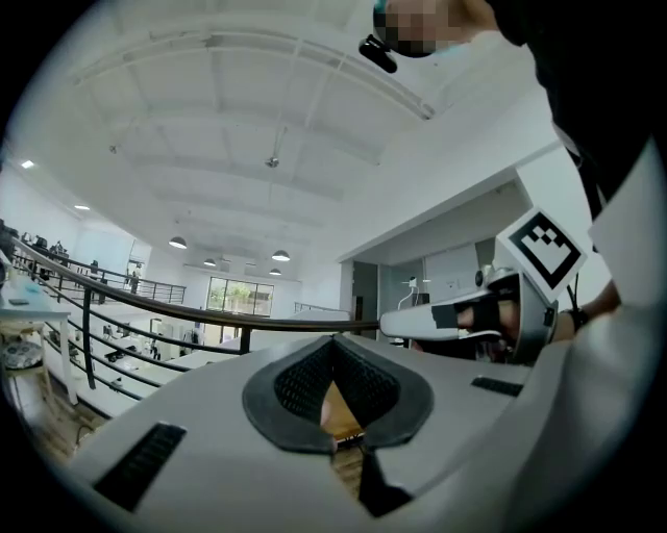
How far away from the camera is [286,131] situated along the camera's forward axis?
2034 millimetres

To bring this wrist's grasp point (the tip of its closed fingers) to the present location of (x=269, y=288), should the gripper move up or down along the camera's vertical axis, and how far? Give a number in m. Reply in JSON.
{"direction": "down", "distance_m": 1.198}

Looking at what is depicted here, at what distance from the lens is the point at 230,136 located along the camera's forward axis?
2.035 metres

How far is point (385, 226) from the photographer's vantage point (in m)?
2.205

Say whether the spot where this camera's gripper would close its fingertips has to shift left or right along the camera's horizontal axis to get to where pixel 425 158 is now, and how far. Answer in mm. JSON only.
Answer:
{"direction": "right", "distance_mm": 1142}

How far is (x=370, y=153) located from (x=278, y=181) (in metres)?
2.074

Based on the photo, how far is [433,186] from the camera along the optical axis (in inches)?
57.87

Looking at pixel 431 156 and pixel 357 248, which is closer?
pixel 431 156

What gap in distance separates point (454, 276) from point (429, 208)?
2255 millimetres

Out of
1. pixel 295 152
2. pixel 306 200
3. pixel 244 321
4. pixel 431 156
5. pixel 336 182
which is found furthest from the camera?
pixel 306 200

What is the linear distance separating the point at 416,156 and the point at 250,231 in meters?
5.391

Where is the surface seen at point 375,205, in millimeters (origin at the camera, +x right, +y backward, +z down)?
(733, -2476, -943)

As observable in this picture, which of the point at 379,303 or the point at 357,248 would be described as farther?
the point at 379,303

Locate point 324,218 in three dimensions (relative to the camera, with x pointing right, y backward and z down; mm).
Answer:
(-216, -4779, -1376)

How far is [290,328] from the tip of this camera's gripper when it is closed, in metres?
0.988

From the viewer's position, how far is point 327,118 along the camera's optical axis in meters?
1.839

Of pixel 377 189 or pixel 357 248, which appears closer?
pixel 377 189

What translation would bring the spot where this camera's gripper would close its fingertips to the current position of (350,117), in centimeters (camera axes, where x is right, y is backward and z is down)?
(27.1, -168.6, -217.4)

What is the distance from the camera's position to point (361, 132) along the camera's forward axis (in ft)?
6.709

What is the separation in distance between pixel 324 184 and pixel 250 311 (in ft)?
20.313

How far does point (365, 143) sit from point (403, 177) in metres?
0.986

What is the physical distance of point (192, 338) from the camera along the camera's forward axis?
5.811m

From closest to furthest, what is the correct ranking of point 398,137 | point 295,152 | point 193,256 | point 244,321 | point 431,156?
point 244,321, point 431,156, point 398,137, point 295,152, point 193,256

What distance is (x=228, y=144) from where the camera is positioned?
2.181 meters

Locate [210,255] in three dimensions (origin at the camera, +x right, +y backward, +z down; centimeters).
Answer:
(-560.4, -619.7, -30.3)

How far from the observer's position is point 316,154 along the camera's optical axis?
8.382ft

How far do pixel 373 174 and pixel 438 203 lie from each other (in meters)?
1.581
